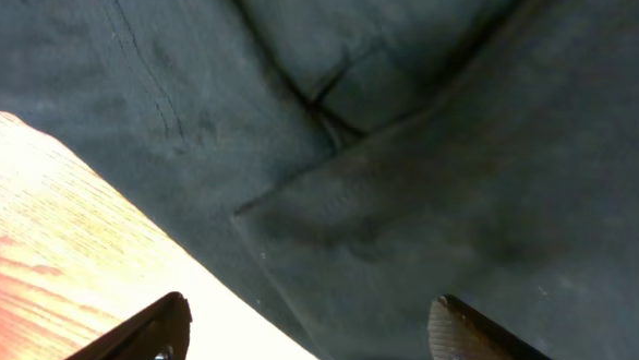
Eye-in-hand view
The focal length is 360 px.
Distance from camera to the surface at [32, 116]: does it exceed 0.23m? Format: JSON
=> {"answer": false}
